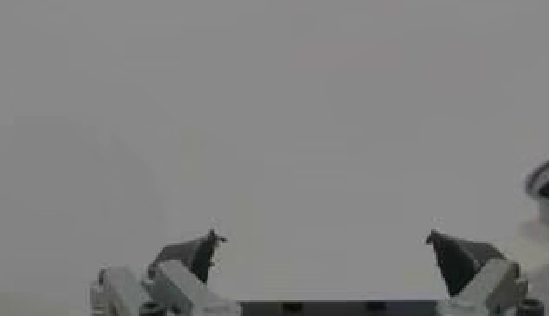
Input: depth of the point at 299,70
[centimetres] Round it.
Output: Maybe 64 cm.
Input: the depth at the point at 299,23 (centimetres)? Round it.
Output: I'd say 63 cm.
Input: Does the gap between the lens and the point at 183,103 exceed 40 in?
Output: no
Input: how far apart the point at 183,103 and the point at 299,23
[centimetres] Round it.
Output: About 16 cm.
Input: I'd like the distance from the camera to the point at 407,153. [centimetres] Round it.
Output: Somewhere near 65 cm.
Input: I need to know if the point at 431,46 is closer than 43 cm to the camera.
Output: no
